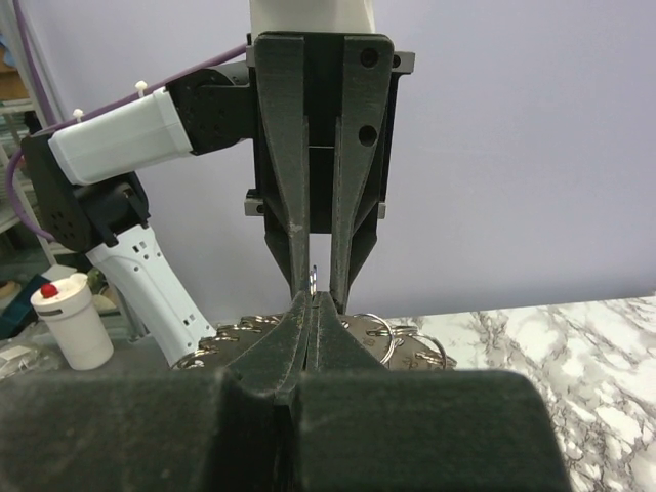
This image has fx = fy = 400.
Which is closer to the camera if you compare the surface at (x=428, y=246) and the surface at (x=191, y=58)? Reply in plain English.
Between the surface at (x=428, y=246) and the surface at (x=191, y=58), the one closer to the camera is the surface at (x=191, y=58).
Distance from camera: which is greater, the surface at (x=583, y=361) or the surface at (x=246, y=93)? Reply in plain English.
Between the surface at (x=583, y=361) and the surface at (x=246, y=93), the more distant from the lens is the surface at (x=583, y=361).
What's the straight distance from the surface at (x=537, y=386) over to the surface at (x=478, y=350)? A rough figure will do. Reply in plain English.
The straight-line distance between the surface at (x=537, y=386) and the surface at (x=478, y=350) is 11 cm.
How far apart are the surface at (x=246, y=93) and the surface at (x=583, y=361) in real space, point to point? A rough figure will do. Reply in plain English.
A straight line from the surface at (x=246, y=93) to the surface at (x=583, y=361) would be 65 cm long.
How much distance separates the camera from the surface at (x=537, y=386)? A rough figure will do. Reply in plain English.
Along the camera's viewing axis, the surface at (x=537, y=386) is 60 cm out.
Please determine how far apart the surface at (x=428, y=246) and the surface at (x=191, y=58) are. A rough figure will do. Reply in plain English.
The surface at (x=191, y=58) lies at a distance from the surface at (x=428, y=246) of about 51 cm.
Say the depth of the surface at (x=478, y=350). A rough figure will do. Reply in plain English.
In camera coordinates, the surface at (x=478, y=350) has a depth of 68 cm.
